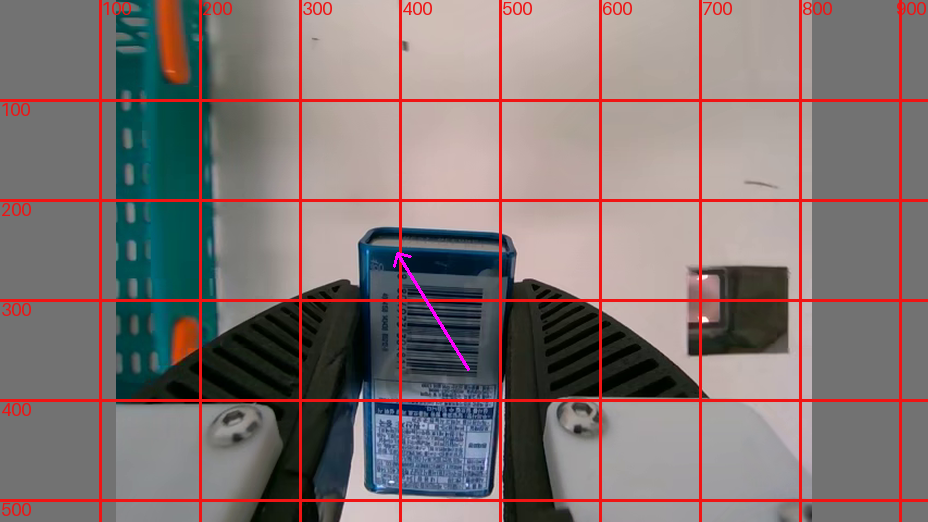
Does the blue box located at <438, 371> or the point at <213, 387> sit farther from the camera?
The blue box located at <438, 371>.
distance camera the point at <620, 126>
~11 inches.
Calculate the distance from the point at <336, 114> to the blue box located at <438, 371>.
~9 inches.
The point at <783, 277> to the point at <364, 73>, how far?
~13 inches.
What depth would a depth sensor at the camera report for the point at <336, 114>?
~11 inches.
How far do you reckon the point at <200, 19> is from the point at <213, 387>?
~11 inches.
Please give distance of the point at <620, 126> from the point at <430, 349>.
~9 inches.
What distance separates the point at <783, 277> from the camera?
~11 inches.
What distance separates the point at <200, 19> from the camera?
~10 inches.
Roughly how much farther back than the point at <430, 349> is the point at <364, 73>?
~7 inches.
